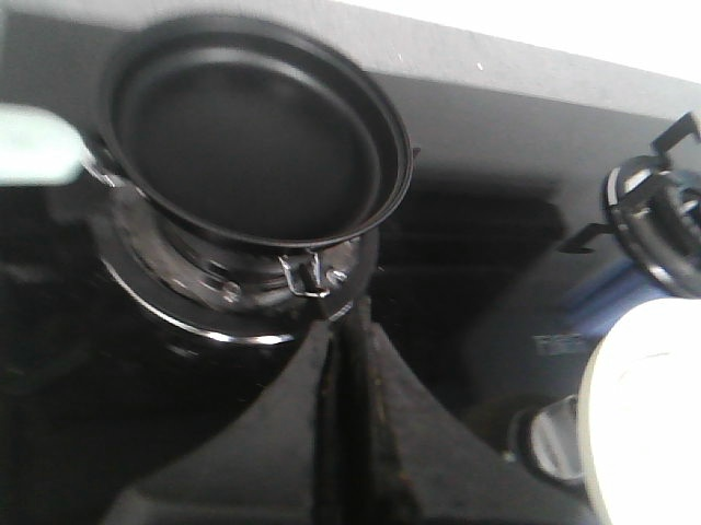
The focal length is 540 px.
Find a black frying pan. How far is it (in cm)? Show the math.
Pixel: (249, 130)
Opposite edges: (100, 119), (409, 145)
Size in pixels = sqrt((409 - 100)^2 + (145 - 119)^2) = 310 px
Real size ≈ 16.5 cm
Depth = focal length * real size / size in pixels = 540 * 16.5 / 310 = 28.7 cm
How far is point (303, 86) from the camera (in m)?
0.345
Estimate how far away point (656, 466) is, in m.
0.274
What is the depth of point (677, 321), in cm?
31.5
